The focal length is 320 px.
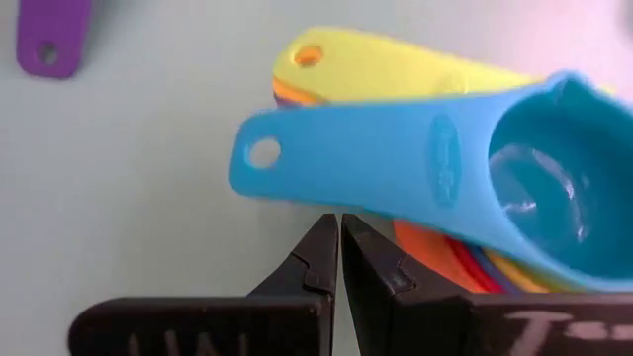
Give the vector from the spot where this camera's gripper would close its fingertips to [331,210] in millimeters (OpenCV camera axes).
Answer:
(-3, -3, 45)

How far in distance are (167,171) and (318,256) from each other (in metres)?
0.11

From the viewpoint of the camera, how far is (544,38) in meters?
0.20

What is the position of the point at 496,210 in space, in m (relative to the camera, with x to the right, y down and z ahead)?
(0.048, 0.009, 0.086)

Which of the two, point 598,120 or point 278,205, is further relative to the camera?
point 278,205

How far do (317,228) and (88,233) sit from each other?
0.12m

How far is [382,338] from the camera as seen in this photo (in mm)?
65

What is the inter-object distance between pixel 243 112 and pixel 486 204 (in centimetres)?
12.3

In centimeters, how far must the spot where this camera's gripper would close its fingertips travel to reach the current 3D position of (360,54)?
6.2

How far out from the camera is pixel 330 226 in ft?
0.30

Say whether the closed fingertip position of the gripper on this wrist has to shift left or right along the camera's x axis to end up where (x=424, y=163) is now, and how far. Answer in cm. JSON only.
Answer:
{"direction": "right", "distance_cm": 1.9}

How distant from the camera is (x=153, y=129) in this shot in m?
0.16

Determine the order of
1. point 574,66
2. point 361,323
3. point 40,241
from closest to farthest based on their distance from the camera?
1. point 361,323
2. point 40,241
3. point 574,66

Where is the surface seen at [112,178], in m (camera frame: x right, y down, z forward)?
(-0.096, 0.001, 0.152)

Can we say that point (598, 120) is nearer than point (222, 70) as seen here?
Yes

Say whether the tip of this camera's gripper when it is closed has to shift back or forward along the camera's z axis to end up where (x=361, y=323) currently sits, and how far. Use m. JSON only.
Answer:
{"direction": "back", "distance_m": 0.029}

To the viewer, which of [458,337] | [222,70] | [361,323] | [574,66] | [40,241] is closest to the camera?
[458,337]

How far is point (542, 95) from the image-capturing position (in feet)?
0.32

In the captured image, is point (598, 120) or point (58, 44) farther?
point (58, 44)

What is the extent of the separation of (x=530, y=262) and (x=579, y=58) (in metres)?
0.18

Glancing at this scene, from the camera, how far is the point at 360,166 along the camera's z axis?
91mm

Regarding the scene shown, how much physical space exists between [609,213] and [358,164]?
8.0 centimetres

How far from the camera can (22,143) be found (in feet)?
0.50

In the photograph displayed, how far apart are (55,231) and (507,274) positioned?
0.18 meters

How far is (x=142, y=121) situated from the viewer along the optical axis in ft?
0.53

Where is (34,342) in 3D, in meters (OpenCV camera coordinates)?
(-0.112, 0.066, 0.129)

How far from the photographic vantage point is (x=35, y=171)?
0.15 meters
